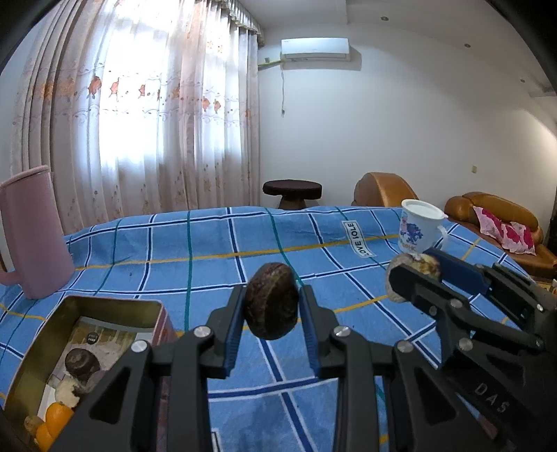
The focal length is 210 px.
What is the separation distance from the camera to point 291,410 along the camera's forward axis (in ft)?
0.413

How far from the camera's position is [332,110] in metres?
2.064

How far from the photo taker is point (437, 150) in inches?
73.21

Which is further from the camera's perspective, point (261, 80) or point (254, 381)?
point (261, 80)

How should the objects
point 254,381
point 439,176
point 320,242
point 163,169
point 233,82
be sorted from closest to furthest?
point 254,381 → point 320,242 → point 163,169 → point 233,82 → point 439,176

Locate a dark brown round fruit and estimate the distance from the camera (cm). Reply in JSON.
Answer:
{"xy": [272, 301], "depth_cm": 10.2}

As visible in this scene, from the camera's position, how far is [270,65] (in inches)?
78.22

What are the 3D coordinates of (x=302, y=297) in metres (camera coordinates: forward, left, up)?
(0.108, -0.016, -0.031)

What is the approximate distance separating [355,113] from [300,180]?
1.059 m

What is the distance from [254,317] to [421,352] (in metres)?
0.195

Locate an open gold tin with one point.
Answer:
(70,313)

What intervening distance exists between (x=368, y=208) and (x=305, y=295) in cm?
41.2

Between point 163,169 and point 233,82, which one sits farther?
point 233,82

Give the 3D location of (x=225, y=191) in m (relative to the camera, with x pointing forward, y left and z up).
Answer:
(1.988, 0.459, 0.450)

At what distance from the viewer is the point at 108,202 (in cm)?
83.9

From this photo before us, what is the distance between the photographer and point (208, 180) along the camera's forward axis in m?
1.643

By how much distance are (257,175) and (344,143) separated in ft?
3.585

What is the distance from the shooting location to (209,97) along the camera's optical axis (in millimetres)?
1412

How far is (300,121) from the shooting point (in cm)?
221.6
